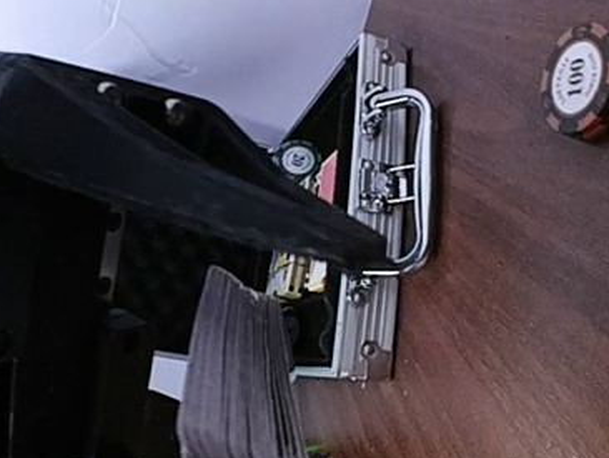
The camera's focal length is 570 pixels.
- distance camera the spot at pixel (490, 317)
- Roughly 0.219 metres from the viewpoint.
- the spot at pixel (323, 152) or the spot at pixel (89, 383) nearer to camera
- The spot at pixel (89, 383) is closer to the camera.
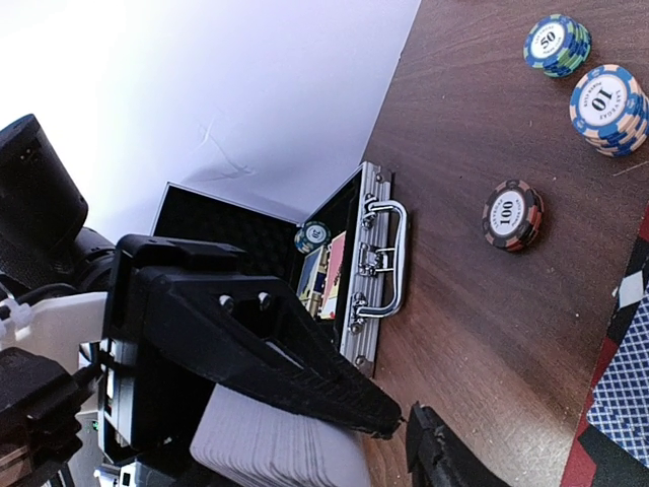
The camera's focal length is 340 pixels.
- distance camera the spot at pixel (319, 231)
- Roughly 0.445 metres from the viewpoint.
- the spot at pixel (503, 156) or the spot at pixel (174, 301) nearer to camera
- The spot at pixel (174, 301) is closer to the camera.
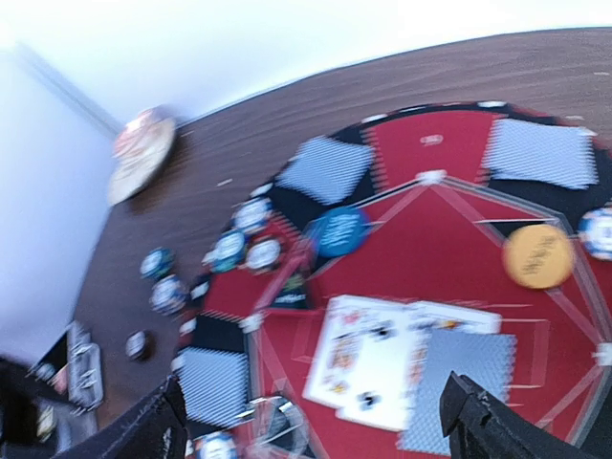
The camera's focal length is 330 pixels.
- distance camera the spot at pixel (185, 45)
- Roughly 0.444 metres from the viewpoint.
- the spot at pixel (553, 171) or the spot at pixel (342, 123) nearer to camera
- The spot at pixel (553, 171) is closer to the camera.
